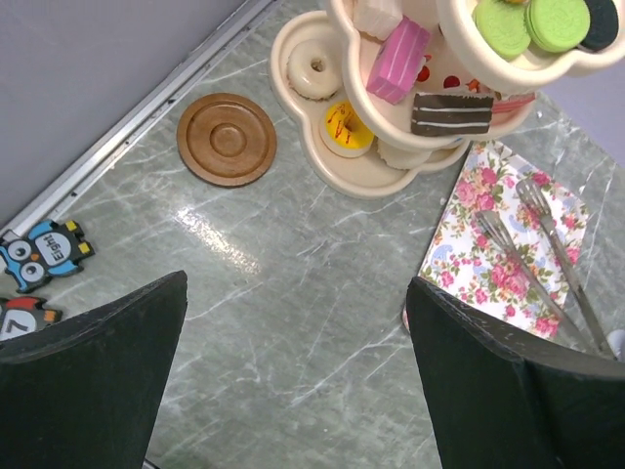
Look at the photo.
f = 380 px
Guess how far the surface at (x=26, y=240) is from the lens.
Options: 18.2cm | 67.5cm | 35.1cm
35.1cm
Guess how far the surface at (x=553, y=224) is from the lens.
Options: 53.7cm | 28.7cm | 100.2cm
53.7cm
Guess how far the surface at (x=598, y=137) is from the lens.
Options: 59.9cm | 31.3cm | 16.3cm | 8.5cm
59.9cm
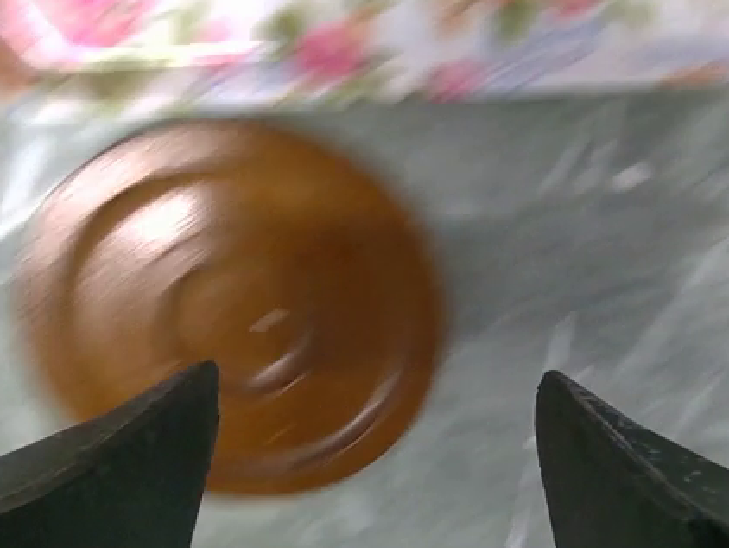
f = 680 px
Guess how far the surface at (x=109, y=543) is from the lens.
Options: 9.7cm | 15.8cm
9.7cm
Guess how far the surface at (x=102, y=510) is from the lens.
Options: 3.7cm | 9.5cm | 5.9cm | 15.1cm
9.5cm
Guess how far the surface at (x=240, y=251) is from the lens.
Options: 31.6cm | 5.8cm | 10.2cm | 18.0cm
18.0cm
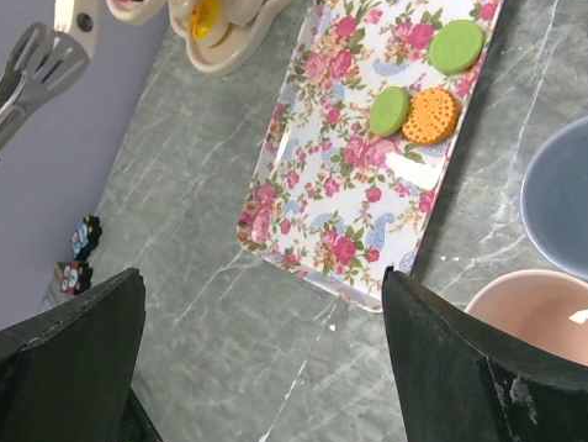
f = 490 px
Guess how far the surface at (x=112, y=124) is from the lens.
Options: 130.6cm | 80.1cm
80.1cm
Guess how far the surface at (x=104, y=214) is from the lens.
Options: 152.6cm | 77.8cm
77.8cm
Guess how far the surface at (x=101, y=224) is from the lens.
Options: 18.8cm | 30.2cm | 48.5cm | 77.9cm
77.9cm
